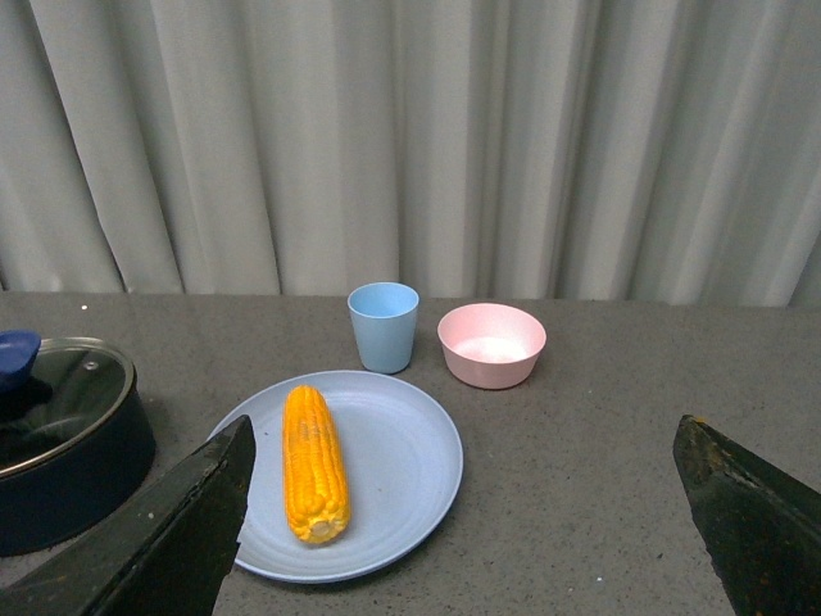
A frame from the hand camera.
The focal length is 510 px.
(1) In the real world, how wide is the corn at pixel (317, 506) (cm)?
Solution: 4.5 centimeters
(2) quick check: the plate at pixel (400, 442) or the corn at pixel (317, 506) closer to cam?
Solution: the corn
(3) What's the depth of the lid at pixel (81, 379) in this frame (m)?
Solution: 0.464 meters
